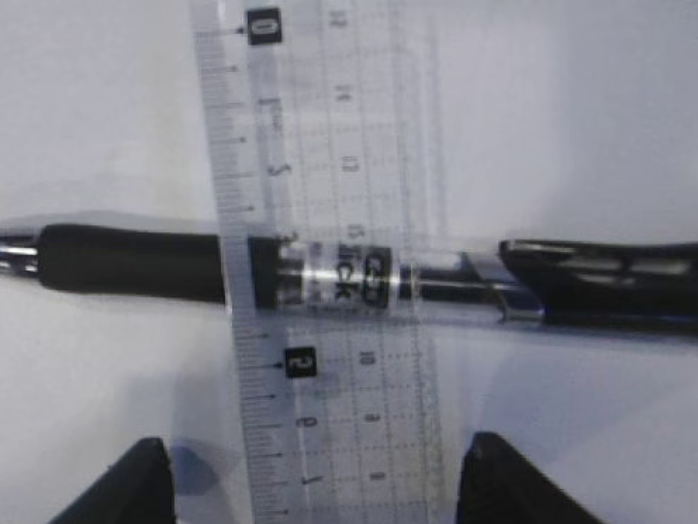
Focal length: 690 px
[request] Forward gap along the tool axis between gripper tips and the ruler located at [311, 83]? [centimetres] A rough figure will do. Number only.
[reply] 1
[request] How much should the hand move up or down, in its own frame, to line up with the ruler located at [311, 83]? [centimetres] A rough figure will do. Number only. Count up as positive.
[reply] 6
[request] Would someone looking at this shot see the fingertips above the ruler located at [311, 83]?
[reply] no
